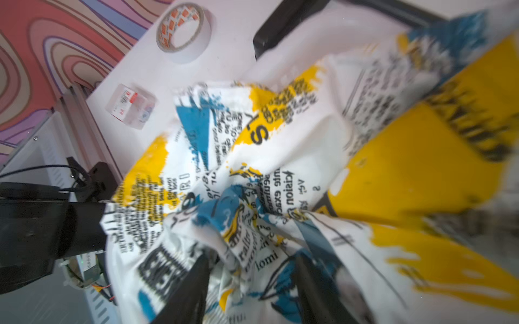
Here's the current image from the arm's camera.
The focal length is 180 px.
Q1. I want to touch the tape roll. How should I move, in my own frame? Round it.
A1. Left: 4 inches, up: 5 inches and forward: 11 inches

